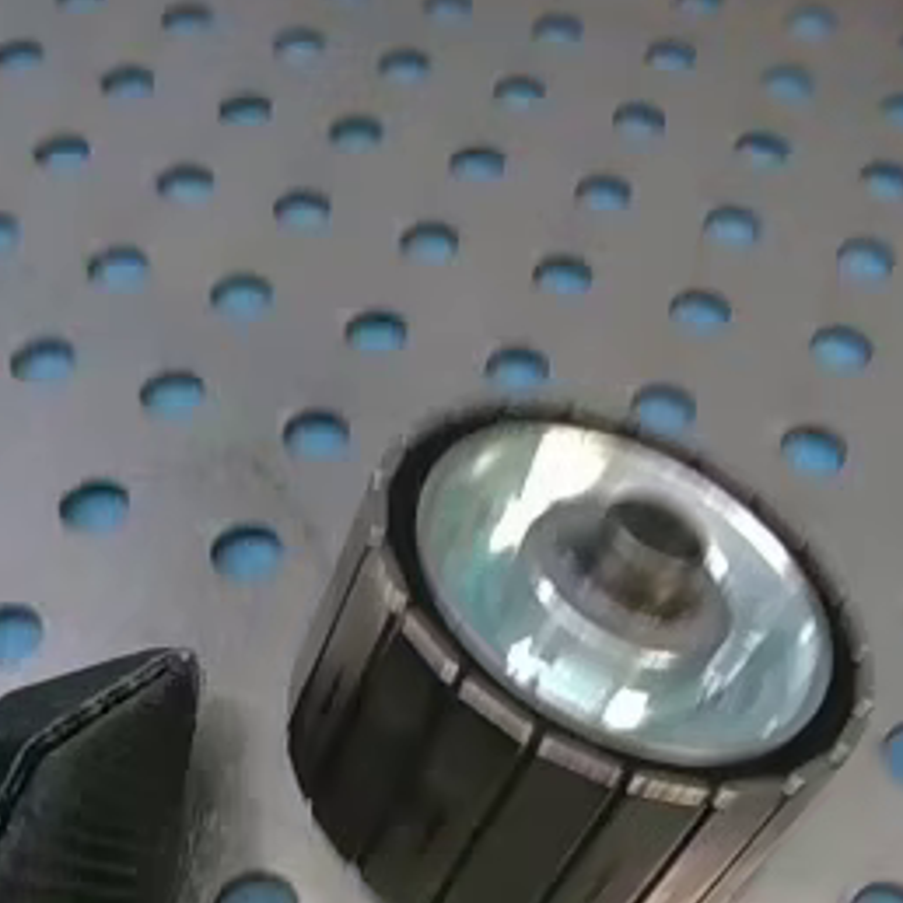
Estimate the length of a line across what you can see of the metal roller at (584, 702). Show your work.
True span ≈ 3.5 cm
Edge pixels: (328, 596), (809, 796)
Apparent span = √((809 − 328)² + (796 − 596)²) = 521 px
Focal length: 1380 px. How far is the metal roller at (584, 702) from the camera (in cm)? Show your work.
Distance = focal length × true span / apparent span = 1380 × 3.5 / 521 = 9.3 cm
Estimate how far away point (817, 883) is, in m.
0.11
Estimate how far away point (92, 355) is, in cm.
13.7
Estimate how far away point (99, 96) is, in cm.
16.4
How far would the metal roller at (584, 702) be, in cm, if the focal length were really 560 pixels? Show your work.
Distance = focal length × true span / apparent span = 560 × 3.5 / 521 = 3.8 cm
